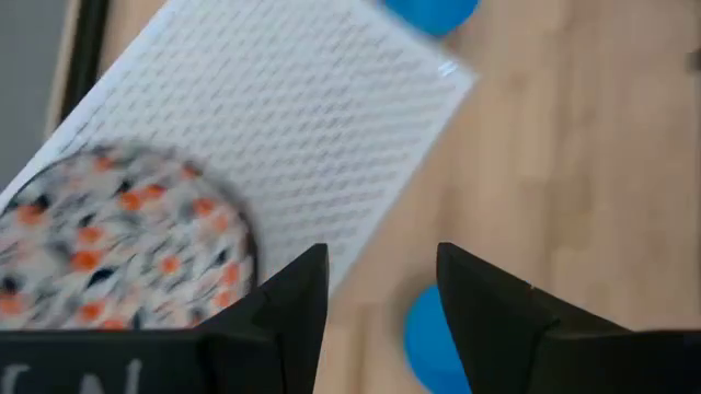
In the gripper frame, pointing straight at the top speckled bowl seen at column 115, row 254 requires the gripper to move down.
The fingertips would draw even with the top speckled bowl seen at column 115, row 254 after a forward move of 8 centimetres.
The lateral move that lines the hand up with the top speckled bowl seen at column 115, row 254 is 14 centimetres left.
